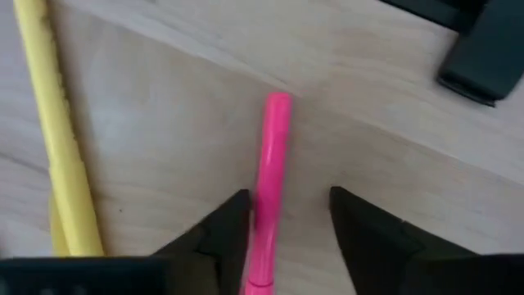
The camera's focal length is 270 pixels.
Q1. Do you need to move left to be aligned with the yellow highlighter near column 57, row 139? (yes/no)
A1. yes

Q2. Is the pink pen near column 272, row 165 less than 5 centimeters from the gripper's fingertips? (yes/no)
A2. yes

